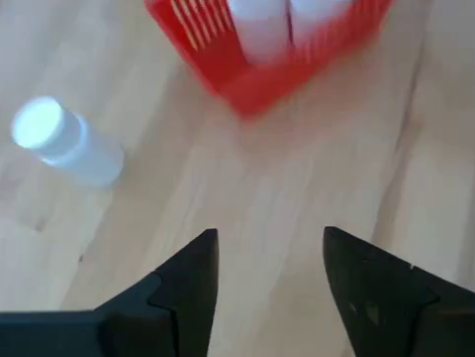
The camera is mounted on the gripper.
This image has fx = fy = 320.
quick one: x, y, z of the bottle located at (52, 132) from the camera in centimeters? axes x right, y up, z forward.
(-11.2, 3.0, 19.1)
